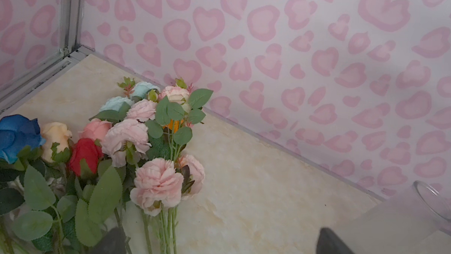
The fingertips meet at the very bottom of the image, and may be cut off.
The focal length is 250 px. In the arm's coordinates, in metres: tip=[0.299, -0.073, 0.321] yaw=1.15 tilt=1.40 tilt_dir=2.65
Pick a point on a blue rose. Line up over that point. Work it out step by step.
Blue rose: at (13, 134)
Spot straight below the gripper: below the picture
Error right in the picture ~ -0.171 m
Error up in the picture ~ 0.177 m
Picture right, in the arm's axes = (cos(yaw), sin(yaw)) = (cos(1.15), sin(1.15)) = (0.408, 0.913)
Picture up, in the arm's axes = (-sin(yaw), cos(yaw)) = (-0.913, 0.408)
Move = error right * picture right + error up * picture up = -0.171 * (0.408, 0.913) + 0.177 * (-0.913, 0.408) = (-0.231, -0.084) m
New position = tip + move = (0.299, -0.073) + (-0.231, -0.084) = (0.068, -0.157) m
Length of the move = sqrt((-0.231)**2 + (-0.084)**2) = 0.246 m
Lined up before the move (within 0.02 m)? 0.246 >= 0.02, so no
